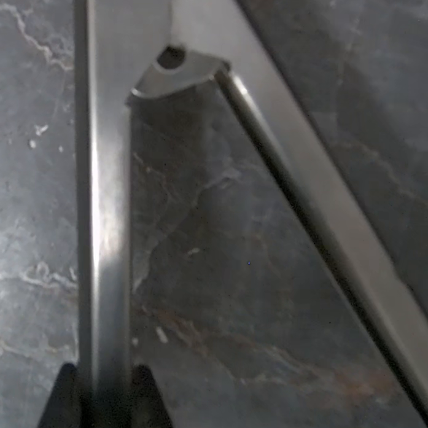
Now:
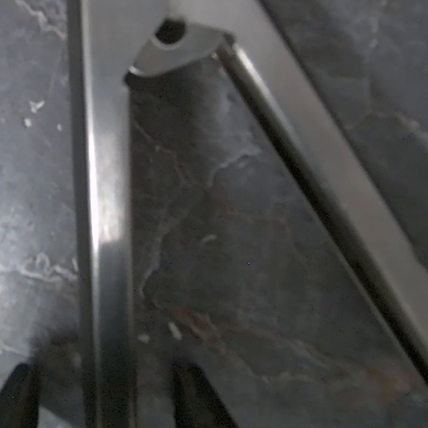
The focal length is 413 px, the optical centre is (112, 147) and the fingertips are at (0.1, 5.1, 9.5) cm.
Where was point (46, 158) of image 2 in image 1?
[48, 176]
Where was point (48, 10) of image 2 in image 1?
[54, 45]
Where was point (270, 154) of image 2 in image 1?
[255, 175]
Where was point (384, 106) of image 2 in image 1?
[350, 137]
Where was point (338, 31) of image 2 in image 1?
[309, 70]
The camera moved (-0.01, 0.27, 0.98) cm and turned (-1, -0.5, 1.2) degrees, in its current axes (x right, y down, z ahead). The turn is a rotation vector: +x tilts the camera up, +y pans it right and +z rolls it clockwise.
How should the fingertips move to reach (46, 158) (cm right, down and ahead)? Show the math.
Match in image 1: (48, 176)
Lens distortion: small, but non-square pixels can throw off triangulation
Estimated depth ≈ 8.5 cm
Right of the camera = (x − centre x) × depth / focal length = (46 − 112) × 8.5 / 413 = -1.4 cm
Down from the camera = (y − centre y) × depth / focal length = (158 − 147) × 8.5 / 413 = 0.2 cm
Offset = (right, down, depth) − fingertips = (-1.4, 0.2, 8.5) − (0.1, 5.1, 9.5) = (-1.5, -4.9, -1.0) cm
Would the fingertips close on that exact spot? no
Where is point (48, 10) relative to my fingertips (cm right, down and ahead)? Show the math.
Match in image 1: (54, 45)
Lens distortion: small
Without the rotation = (54, 45) rotated by (1, 0.5, -1.2) degrees = (55, 39)
Disparity in y = 39 − 10 = 29 px
Pixels from centre = 39 − 147 = -108 px
Depth = (focal length × move down − pixels from centre × move ahead) / disparity = (413 × 0.27 − (-108) × 0.98) / 29 = (111.51 − (-105.84)) / 29 = 217.35 / 29 = 7.5 cm
Right of the camera ≈ -1.2 cm
Down from the camera ≈ -2.3 cm
Offset = (right, down, depth) − fingertips = (-1.2, -2.3, 7.5) − (0.1, 5.1, 9.5) = (-1.3, -7.4, -2.0) cm
Would the fingertips close on that exact spot? no
